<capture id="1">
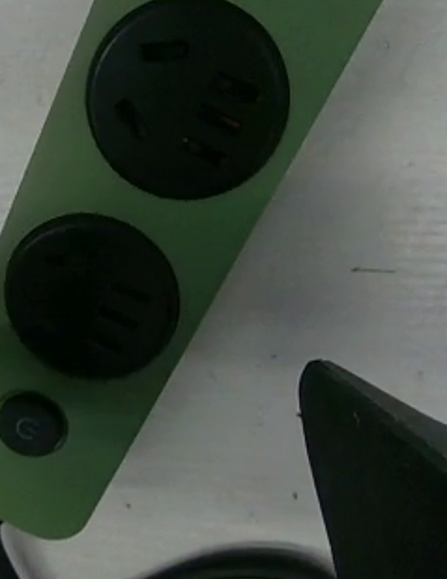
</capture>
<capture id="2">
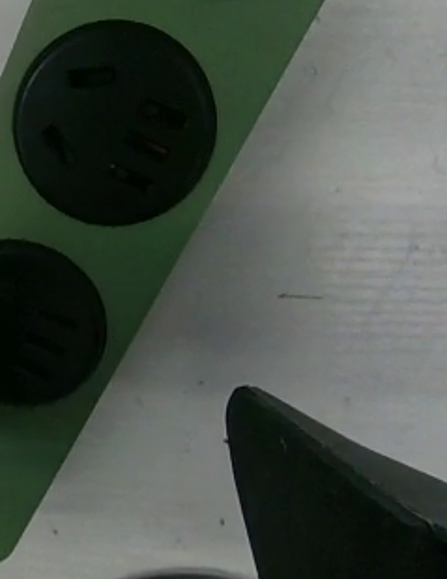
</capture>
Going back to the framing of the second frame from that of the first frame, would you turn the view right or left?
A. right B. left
A

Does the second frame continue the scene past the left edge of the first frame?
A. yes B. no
B

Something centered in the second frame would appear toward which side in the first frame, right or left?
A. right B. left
A

